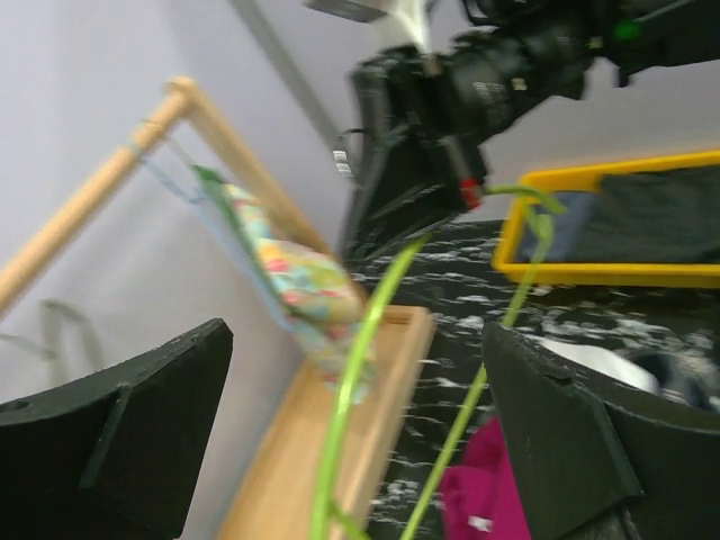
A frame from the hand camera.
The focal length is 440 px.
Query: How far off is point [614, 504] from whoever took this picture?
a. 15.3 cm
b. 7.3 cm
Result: b
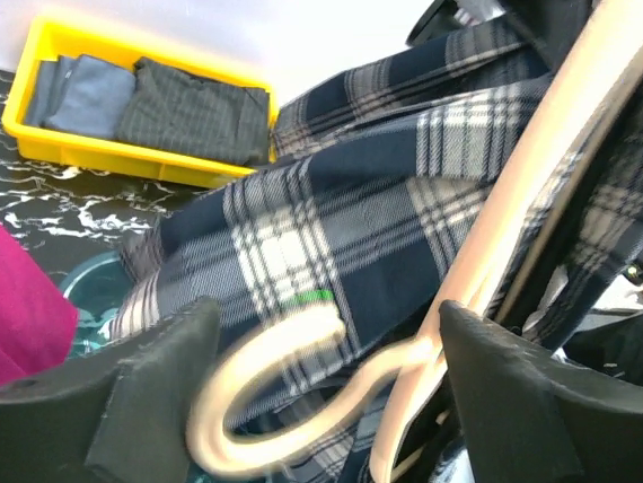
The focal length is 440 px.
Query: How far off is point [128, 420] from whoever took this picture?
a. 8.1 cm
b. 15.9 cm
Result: a
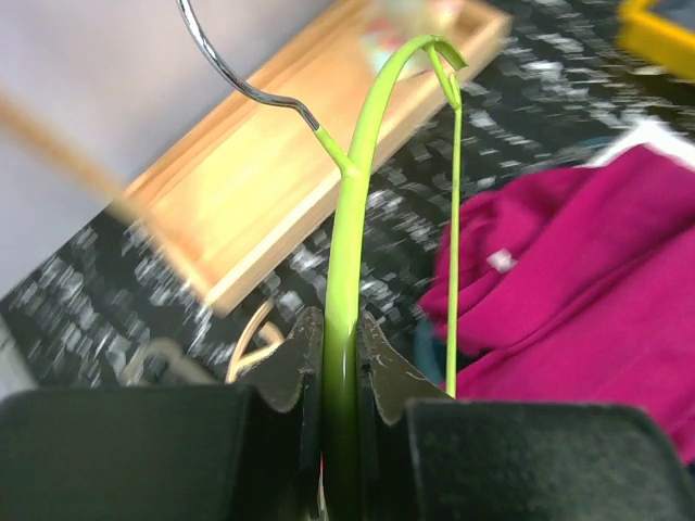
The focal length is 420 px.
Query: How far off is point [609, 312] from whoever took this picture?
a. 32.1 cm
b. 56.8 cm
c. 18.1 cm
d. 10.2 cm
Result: a
